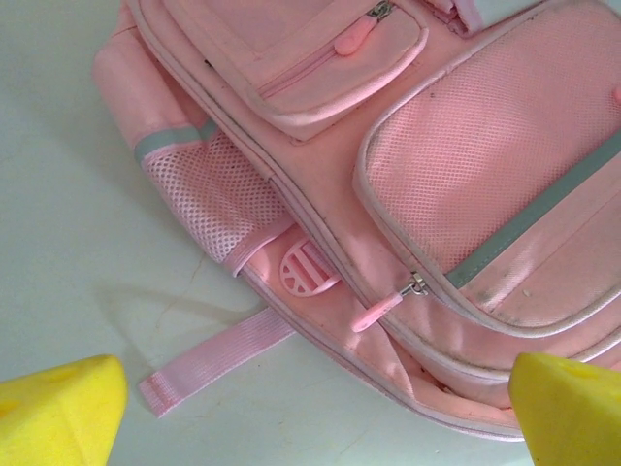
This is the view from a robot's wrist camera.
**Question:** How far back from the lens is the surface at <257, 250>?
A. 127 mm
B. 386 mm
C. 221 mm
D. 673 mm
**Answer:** C

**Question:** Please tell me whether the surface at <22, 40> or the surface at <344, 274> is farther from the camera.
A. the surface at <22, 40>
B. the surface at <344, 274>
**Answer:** A

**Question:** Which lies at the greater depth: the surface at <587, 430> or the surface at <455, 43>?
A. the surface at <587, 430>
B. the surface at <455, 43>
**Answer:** B

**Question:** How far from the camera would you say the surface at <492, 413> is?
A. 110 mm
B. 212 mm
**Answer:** B

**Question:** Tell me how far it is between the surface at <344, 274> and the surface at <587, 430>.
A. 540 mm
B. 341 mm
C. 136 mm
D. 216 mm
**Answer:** C

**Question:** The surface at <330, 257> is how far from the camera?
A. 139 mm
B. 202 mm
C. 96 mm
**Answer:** B

